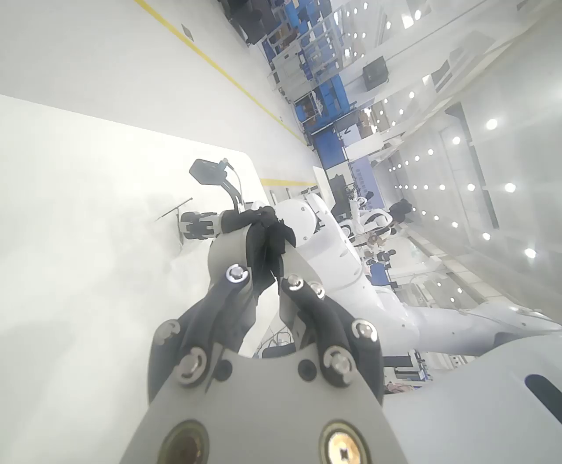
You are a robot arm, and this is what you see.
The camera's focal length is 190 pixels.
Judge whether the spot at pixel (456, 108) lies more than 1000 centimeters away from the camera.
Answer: No.
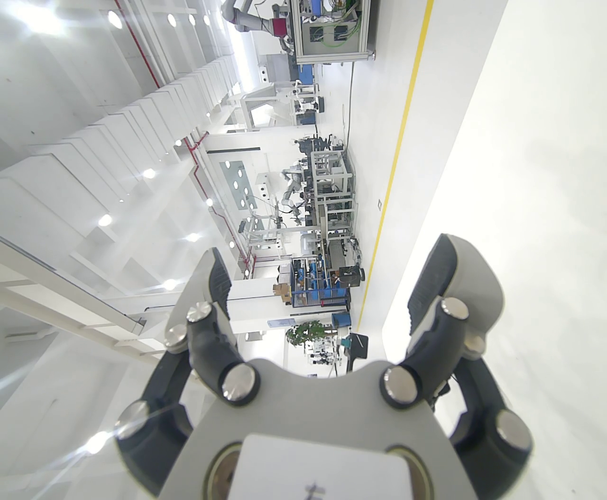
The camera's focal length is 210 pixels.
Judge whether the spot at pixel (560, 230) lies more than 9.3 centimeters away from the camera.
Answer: Yes.
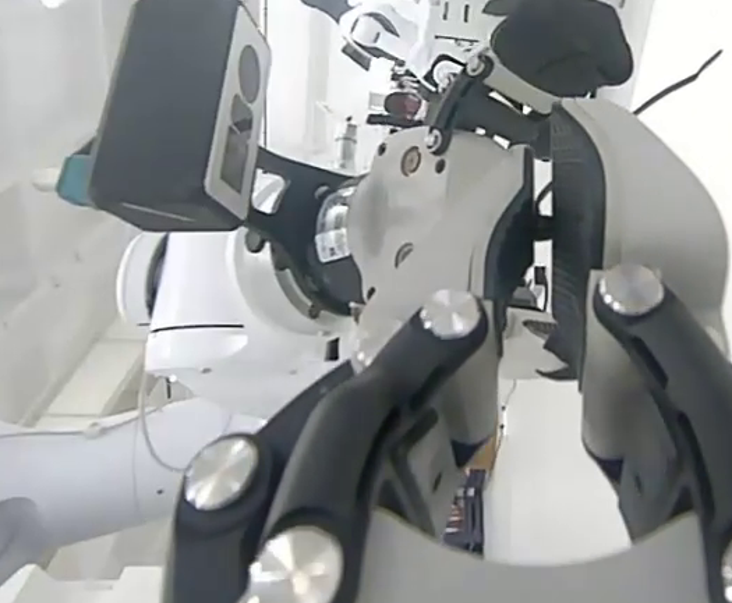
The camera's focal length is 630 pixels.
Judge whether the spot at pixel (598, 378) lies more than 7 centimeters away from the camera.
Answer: Yes.
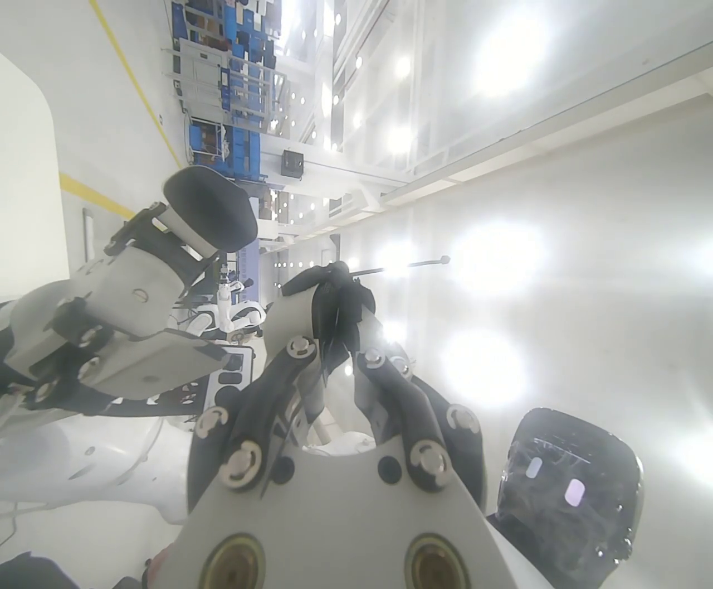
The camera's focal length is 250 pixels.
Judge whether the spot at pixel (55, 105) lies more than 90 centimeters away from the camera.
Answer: Yes.
